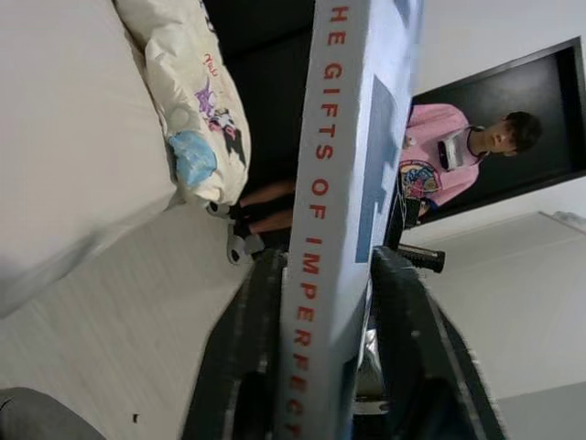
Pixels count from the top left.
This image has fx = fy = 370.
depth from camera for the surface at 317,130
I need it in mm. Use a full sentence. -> The surface at 317,130 lies at roughly 69 millimetres from the camera.
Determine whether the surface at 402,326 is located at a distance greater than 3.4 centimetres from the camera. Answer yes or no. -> yes
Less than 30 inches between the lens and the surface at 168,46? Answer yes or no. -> yes
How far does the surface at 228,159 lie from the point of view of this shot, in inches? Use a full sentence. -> From where the picture was taken, the surface at 228,159 is about 26.6 inches away.
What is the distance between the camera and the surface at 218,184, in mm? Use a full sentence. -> The camera is separated from the surface at 218,184 by 629 millimetres.
